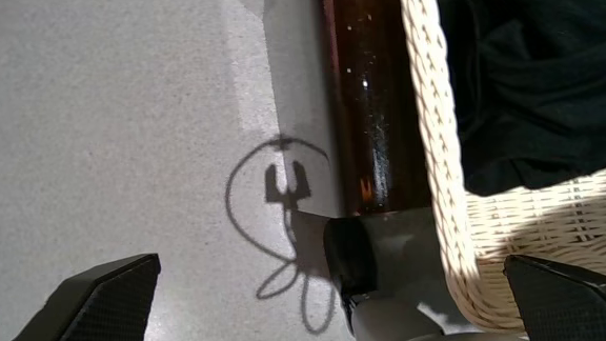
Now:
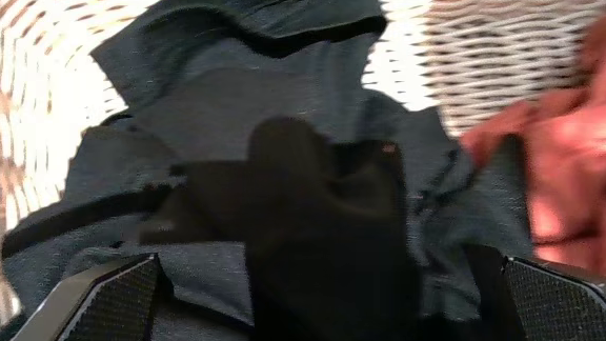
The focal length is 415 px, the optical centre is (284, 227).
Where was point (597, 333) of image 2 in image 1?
on the gripper
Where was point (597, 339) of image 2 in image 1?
on the gripper
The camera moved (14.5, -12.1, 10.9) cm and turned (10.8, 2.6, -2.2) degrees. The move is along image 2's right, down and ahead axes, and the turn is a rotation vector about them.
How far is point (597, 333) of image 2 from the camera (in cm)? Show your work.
Same point in image 1: it moves with the camera, so can't triangulate
Depth: about 7.7 cm
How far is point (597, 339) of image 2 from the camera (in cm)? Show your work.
Same point in image 1: it moves with the camera, so can't triangulate
Depth: about 7.7 cm
